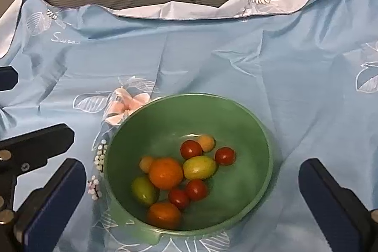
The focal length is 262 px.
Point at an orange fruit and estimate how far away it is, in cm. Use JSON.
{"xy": [166, 173], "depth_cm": 32.6}
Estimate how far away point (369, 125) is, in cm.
39.2
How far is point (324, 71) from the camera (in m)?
0.511
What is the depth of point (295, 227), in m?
0.281
